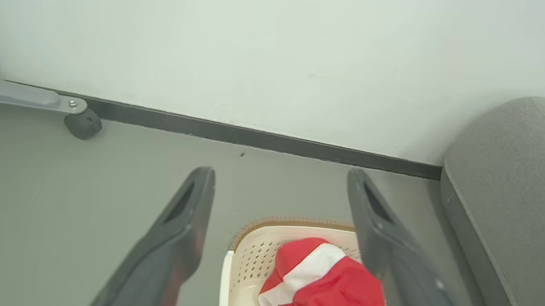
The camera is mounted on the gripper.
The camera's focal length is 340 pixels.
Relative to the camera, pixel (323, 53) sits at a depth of 621 millimeters.
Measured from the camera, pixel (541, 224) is 498 millimeters away.
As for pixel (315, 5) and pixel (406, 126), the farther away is pixel (406, 126).
